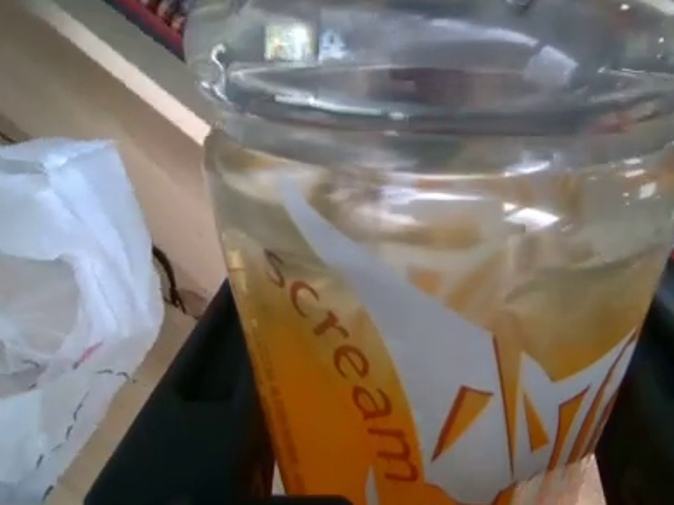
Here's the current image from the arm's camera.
Input: How far do you reckon pixel (452, 347) is from pixel (199, 469) (inches)? Just the number.
Output: 1.3
Input: Estimate depth: pixel (659, 469). (in inches) Just the number.
Output: 2.7
Input: Check whether the distance from the camera to pixel (142, 64) is below 10 inches.
Output: no
Input: What's the distance between pixel (659, 469) and pixel (142, 64) (inches)? Just the number.
Output: 22.0
